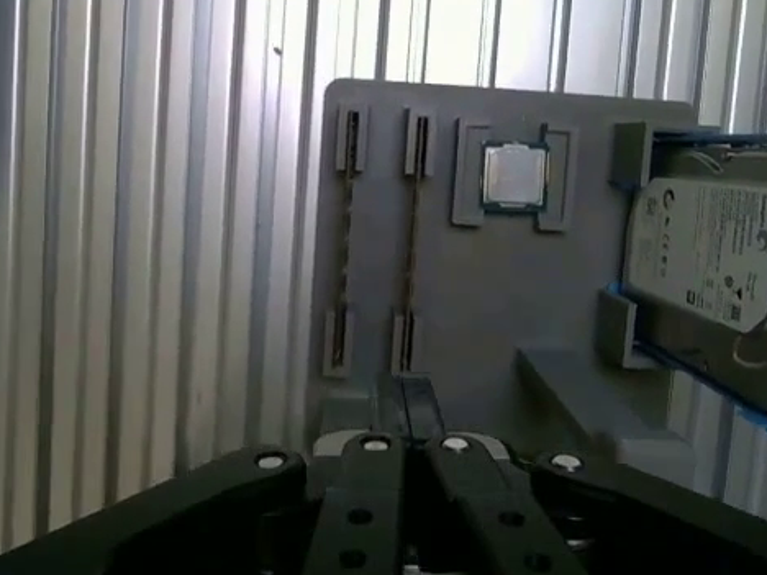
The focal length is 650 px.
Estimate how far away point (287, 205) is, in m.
0.363
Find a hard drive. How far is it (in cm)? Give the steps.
Position in the image: (748, 279)
Endpoints: (743, 403), (758, 141)
Size in pixels = √((758 − 743)² + (403 − 141)²) = 262 px
Real size ≈ 10.3 cm
Distance = focal length × real size / size in pixels = 650 × 10.3 / 262 = 25.6 cm
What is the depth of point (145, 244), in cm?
36.4
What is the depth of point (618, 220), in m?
0.358
